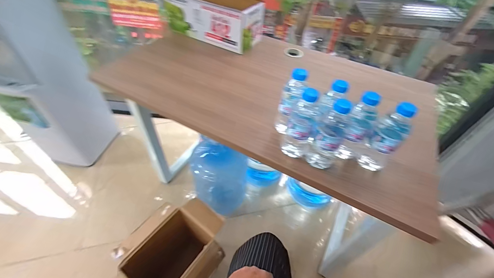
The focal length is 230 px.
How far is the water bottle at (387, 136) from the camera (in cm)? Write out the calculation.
Edge pixels: (413, 104), (363, 167)
Actual size ≈ 17.1 cm
Apparent size = √((413 − 363)² + (167 − 104)²) = 80 px
Depth = focal length × actual size ÷ apparent size = 230 × 17.1 ÷ 80 = 49.2 cm
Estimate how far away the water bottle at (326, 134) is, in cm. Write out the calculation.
Edge pixels: (344, 98), (316, 168)
Actual size ≈ 15.7 cm
Apparent size = √((344 − 316)² + (168 − 98)²) = 75 px
Depth = focal length × actual size ÷ apparent size = 230 × 15.7 ÷ 75 = 48.1 cm
